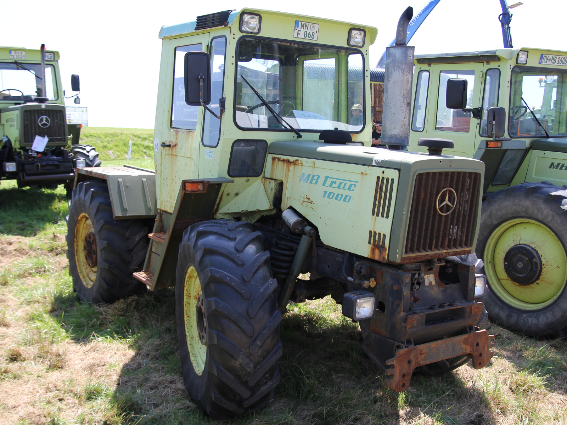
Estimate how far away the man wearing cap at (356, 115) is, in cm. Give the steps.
Opposite edges: (356, 103), (356, 125)
Real size ≈ 20.2 cm
Size in pixels = 125 - 103 = 22 px
Focal length ≈ 500 px
Depth = focal length × real size / size in pixels = 500 × 20.2 / 22 = 459.1 cm
